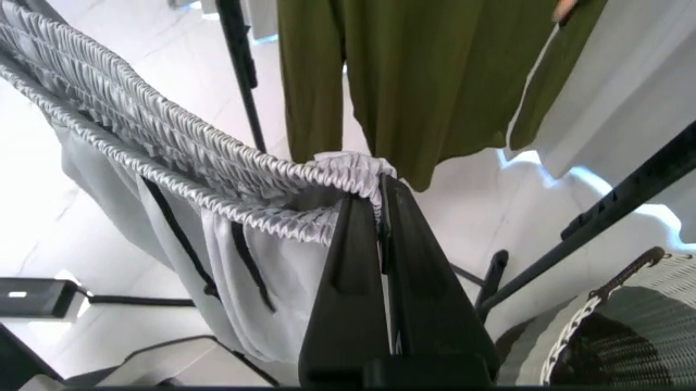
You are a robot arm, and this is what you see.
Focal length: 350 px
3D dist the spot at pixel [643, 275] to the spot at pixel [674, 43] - 0.549 m.
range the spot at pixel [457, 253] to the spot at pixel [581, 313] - 0.543 m.
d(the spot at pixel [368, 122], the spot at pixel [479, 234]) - 0.735 m.
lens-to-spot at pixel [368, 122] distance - 0.538 m.
